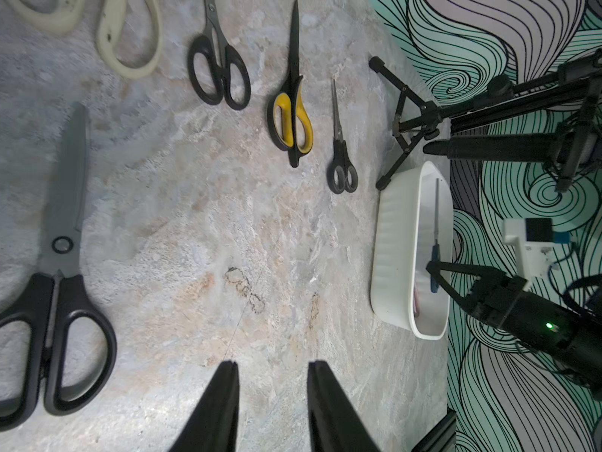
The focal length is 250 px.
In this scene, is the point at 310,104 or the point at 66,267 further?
the point at 310,104

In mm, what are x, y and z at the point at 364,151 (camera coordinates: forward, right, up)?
(401, 94, 105)

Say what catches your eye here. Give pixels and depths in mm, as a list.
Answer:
- large black scissors (61, 242): 131 mm

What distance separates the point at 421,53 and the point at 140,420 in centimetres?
72.0

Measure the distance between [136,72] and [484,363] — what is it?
861 mm

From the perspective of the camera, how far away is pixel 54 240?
130 mm

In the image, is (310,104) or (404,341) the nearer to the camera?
(310,104)

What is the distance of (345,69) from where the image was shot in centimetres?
37.2

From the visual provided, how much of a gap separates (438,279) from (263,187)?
0.311 m

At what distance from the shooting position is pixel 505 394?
0.638 m

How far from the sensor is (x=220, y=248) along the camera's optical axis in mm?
214

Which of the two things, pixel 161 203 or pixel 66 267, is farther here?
pixel 161 203

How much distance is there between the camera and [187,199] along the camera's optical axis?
0.195 metres

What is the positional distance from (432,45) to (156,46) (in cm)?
57.3

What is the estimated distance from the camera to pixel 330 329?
32.4 centimetres

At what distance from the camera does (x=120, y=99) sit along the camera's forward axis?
163 mm

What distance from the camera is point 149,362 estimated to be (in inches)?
6.63

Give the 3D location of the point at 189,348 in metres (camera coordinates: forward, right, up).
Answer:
(0.190, -0.088, -0.091)
